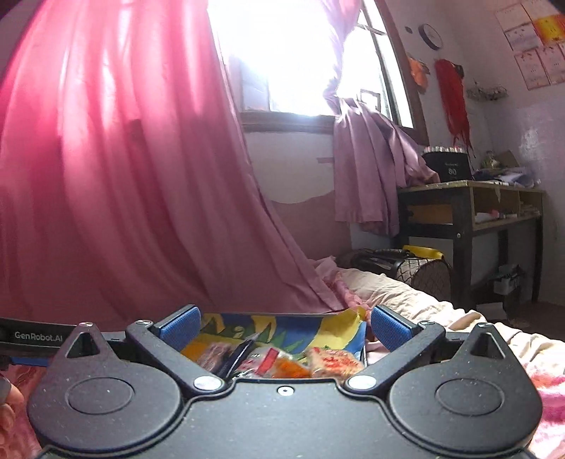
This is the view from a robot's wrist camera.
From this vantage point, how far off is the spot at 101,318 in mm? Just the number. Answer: 582
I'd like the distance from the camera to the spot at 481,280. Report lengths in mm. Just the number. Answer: 1326
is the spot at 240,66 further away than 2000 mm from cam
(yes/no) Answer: No
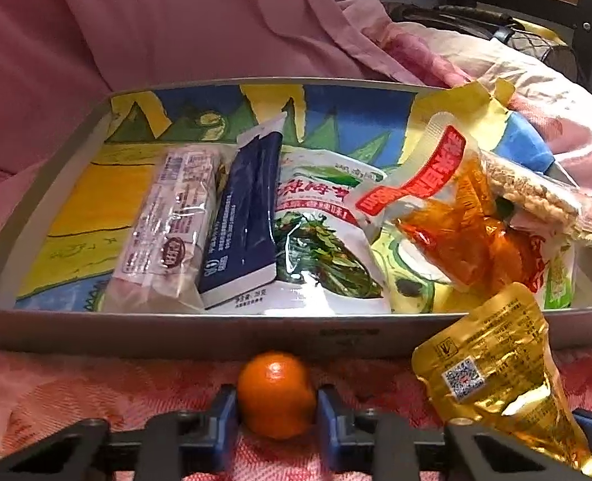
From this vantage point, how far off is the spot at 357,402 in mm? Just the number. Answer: 164
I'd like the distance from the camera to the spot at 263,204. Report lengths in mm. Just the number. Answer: 226
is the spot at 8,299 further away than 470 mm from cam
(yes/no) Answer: No
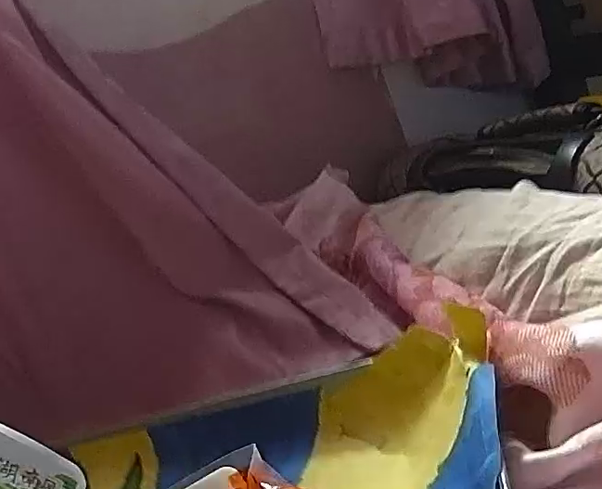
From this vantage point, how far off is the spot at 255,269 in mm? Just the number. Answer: 539
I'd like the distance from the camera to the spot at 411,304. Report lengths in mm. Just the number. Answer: 396
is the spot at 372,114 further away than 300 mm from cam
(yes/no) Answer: Yes
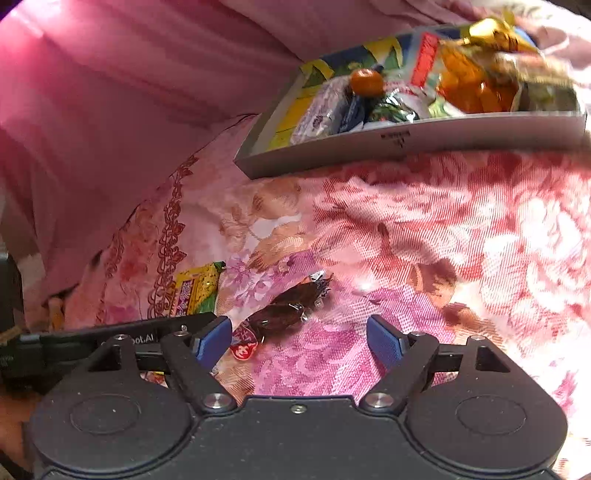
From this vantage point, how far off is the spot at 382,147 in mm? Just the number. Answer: 213
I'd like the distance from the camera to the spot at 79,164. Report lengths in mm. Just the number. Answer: 481
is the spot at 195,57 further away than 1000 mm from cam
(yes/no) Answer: No
